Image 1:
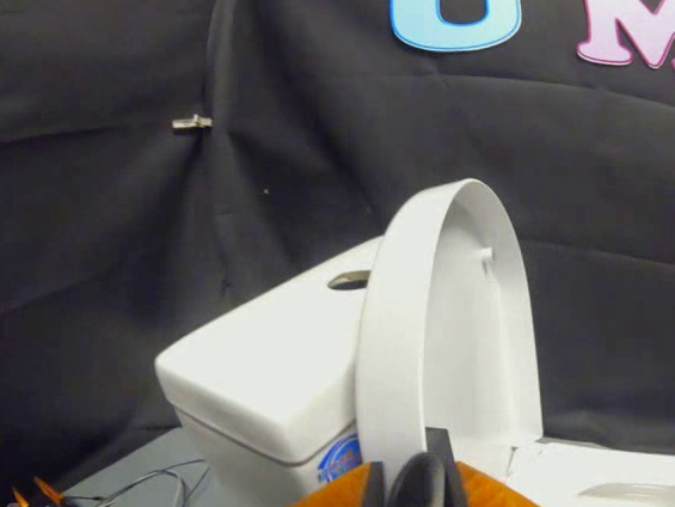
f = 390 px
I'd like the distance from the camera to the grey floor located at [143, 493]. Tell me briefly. Estimated at 0.74 m.
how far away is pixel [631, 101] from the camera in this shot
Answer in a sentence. Its depth is about 0.54 m.
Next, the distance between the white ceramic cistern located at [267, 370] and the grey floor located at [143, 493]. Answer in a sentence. I get 0.95 m.
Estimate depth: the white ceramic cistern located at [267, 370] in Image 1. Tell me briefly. Maybe 0.19 m.
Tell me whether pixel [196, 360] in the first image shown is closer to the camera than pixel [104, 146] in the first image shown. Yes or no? yes
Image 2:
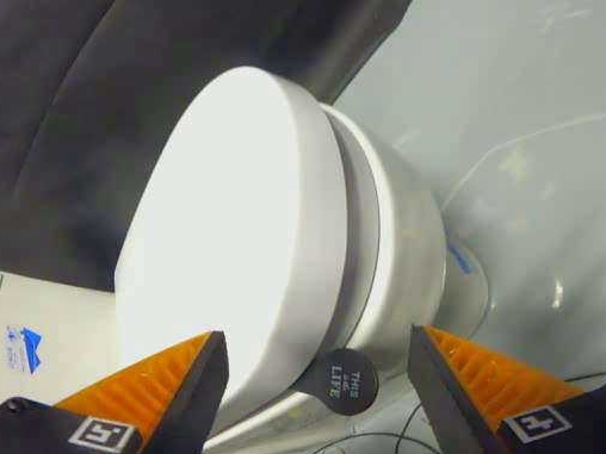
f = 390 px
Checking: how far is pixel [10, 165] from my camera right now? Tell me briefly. 0.67 m or so.
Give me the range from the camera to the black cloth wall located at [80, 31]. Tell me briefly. Close to 0.55 m.
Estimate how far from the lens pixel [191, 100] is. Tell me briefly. 0.76 m or so.
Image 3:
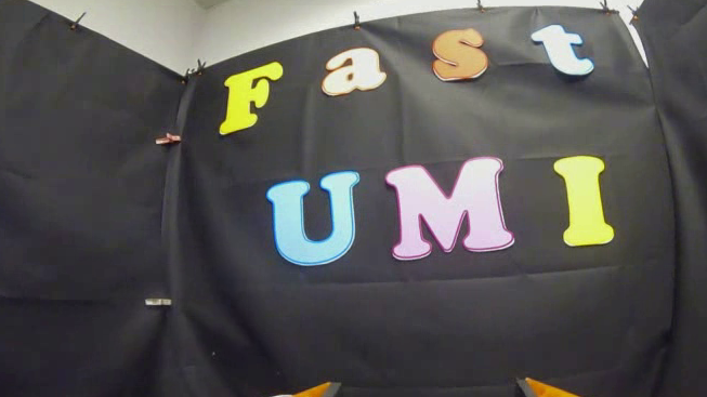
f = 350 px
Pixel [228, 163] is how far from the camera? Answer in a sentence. Pixel [228, 163] sits about 1.36 m away.
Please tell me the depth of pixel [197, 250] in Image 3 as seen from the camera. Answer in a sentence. Its depth is about 1.28 m.
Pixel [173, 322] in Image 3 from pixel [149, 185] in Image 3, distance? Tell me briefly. ~0.64 m
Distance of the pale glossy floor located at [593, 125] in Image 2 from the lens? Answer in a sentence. The camera is 0.38 m from the pale glossy floor located at [593, 125] in Image 2.
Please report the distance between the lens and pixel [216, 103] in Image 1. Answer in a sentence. The camera is 0.98 m from pixel [216, 103] in Image 1.
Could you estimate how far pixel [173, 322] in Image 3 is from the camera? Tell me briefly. Approximately 1.20 m.
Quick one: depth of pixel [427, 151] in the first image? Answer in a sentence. It's about 0.78 m away.
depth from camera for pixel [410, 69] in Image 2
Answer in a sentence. It's 0.66 m away.
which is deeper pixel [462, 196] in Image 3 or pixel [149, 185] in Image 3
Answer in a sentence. Pixel [149, 185] in Image 3 is further.
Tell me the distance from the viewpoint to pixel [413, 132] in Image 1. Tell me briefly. Depth: 0.78 m.
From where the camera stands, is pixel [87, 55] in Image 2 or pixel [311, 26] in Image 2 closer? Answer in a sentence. It's pixel [87, 55] in Image 2.
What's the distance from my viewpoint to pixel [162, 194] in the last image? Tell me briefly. Roughly 1.40 m.
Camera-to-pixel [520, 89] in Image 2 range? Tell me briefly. Approximately 0.47 m.
